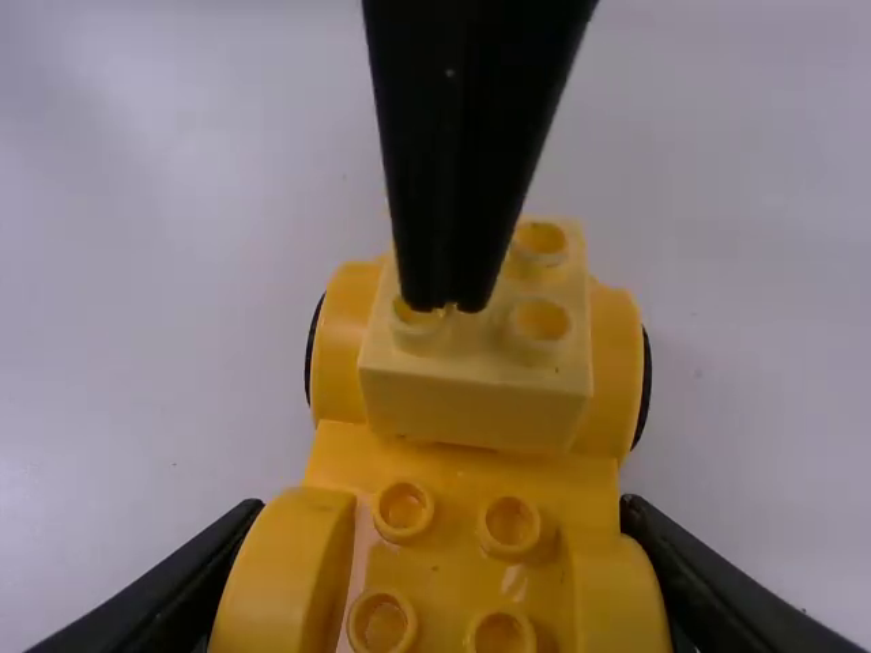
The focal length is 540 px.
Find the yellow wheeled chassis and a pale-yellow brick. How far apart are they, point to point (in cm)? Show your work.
Yellow wheeled chassis: at (456, 470), depth ≈ 8.7 cm
Pale-yellow brick: at (477, 406), depth ≈ 7.5 cm
Offset in the image plane ≈ 1.2 cm
Depth offset = 8.7 − 7.5 = 1.2 cm
Distance = √(offset in the image plane² + depth offset²) = √(1.2² + 1.2²) = 1.7 cm
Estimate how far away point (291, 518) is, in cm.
7.4
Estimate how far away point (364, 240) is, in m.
0.148
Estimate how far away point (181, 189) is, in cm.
16.2
